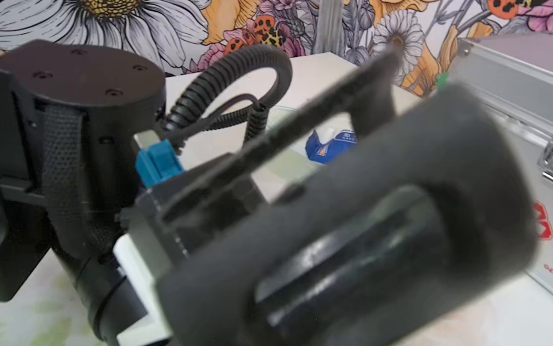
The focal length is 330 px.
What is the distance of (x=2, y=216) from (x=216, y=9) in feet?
1.822

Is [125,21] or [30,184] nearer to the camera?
[30,184]

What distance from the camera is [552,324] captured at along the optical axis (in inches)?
9.93

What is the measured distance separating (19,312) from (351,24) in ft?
2.367

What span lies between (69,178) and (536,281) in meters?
0.367

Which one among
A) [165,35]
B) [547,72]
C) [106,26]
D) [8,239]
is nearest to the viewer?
[8,239]

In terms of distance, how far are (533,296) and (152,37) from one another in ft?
2.100

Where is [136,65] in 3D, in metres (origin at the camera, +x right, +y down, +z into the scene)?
(-0.070, -0.051, 0.176)

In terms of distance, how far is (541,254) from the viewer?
0.272 metres

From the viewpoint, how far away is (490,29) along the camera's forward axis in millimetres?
487

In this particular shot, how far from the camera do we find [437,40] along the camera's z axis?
22.32 inches

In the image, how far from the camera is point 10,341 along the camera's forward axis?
0.801 feet

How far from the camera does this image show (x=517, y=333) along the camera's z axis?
24.6 cm

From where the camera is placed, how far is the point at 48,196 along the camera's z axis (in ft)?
0.500

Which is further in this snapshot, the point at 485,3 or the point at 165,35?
the point at 165,35

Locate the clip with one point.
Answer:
(354, 259)

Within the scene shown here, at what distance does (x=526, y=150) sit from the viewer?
263 millimetres

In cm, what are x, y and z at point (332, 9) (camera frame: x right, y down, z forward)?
(13.3, -35.1, 74.5)
